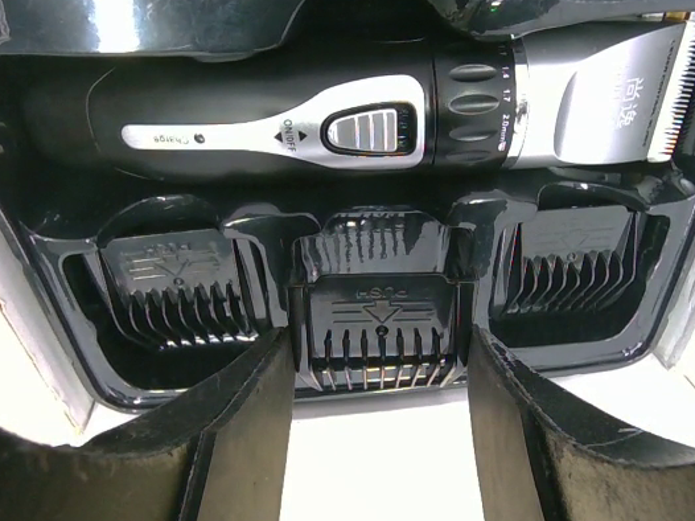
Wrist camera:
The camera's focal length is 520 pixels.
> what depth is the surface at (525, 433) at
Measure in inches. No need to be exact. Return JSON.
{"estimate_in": 3}
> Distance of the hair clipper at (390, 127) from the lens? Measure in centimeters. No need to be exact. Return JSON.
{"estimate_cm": 13}
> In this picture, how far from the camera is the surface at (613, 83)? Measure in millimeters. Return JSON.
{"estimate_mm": 132}
